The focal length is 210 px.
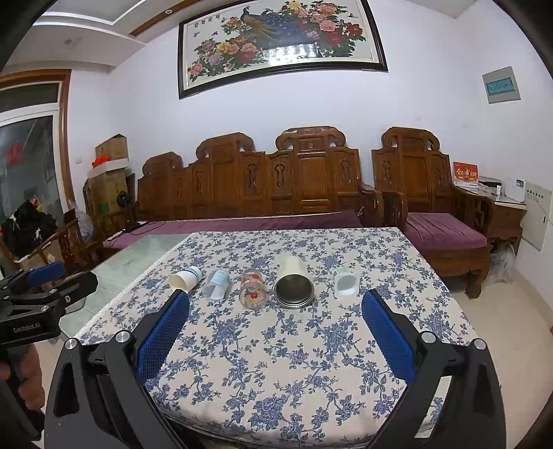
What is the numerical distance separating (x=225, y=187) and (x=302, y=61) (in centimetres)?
123.4

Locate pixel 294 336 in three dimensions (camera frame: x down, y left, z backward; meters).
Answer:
(0.208, -0.039, -0.388)

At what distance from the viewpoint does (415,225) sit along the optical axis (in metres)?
1.046

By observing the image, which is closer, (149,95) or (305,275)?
(305,275)

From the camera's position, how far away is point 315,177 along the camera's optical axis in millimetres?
1508

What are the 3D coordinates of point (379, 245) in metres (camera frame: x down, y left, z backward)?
(0.047, -0.380, -0.711)

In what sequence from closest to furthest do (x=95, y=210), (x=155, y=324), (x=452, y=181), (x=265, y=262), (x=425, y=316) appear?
1. (x=155, y=324)
2. (x=425, y=316)
3. (x=265, y=262)
4. (x=452, y=181)
5. (x=95, y=210)

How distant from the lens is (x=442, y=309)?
0.360 metres

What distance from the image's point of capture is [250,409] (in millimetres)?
242

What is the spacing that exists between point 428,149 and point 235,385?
184.1 centimetres

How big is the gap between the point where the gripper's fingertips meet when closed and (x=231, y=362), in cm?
30.3

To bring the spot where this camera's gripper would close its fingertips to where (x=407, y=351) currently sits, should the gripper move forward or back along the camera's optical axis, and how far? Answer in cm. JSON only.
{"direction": "back", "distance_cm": 6.9}

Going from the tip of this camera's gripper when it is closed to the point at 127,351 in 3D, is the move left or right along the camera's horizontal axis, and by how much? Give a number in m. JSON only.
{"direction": "left", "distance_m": 0.058}

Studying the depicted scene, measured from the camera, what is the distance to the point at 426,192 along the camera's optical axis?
1.307 meters

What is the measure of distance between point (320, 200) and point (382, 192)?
1.822 feet

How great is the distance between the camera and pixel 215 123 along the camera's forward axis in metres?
1.597

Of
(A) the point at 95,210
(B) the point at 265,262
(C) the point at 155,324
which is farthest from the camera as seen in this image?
(A) the point at 95,210

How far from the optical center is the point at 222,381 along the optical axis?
295 mm

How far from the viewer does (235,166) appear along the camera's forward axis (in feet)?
5.360

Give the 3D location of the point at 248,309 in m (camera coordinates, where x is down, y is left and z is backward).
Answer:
(0.183, 0.063, -0.480)

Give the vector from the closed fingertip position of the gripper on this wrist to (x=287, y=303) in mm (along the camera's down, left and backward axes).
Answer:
(124, -28, -340)

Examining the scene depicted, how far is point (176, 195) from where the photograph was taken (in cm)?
180.3

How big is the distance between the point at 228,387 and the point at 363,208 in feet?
4.078

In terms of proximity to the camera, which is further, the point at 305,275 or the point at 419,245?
the point at 419,245

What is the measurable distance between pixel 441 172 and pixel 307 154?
1.102m

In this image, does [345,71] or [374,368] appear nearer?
[374,368]

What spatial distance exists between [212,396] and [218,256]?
550 millimetres
